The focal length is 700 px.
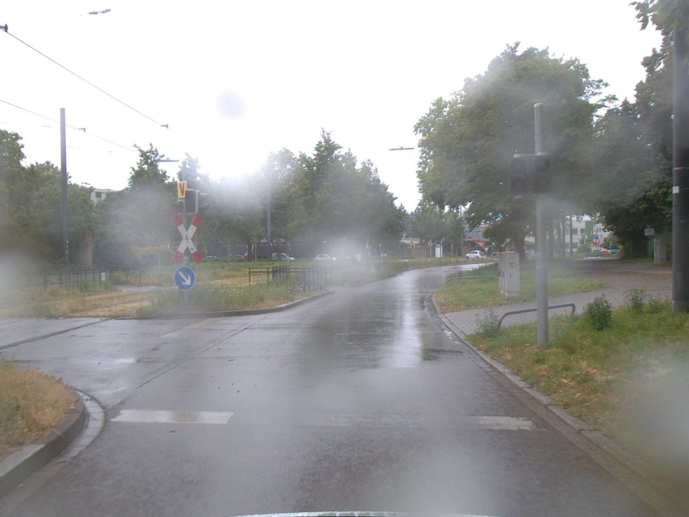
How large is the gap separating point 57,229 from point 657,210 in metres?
38.3

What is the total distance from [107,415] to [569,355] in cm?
574

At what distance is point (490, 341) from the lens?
37.1 feet

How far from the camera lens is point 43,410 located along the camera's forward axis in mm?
5881

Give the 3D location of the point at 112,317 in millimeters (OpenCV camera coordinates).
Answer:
(-5612, 1367, 16760)

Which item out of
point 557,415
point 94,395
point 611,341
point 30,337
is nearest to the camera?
point 557,415

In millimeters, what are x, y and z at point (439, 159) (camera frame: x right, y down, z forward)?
(7826, -7766, 57312)

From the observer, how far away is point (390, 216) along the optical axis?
2000 inches

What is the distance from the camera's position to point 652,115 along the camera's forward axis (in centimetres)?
3527

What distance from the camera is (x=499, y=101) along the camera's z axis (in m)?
37.1

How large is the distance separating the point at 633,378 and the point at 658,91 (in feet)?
98.9

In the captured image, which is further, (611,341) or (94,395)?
(611,341)

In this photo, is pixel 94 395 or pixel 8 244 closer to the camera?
pixel 94 395

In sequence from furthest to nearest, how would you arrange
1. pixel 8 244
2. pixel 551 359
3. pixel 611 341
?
pixel 8 244
pixel 611 341
pixel 551 359

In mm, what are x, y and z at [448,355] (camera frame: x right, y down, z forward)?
(1608, 1420, 10732)

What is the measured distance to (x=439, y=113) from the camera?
194 feet

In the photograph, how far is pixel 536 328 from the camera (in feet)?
38.7

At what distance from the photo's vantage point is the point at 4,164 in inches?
1605

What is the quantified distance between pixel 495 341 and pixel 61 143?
148 feet

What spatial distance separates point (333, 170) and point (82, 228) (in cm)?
2369

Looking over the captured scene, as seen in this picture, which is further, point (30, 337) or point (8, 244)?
point (8, 244)

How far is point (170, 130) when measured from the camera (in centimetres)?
1755

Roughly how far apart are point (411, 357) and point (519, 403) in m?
3.45
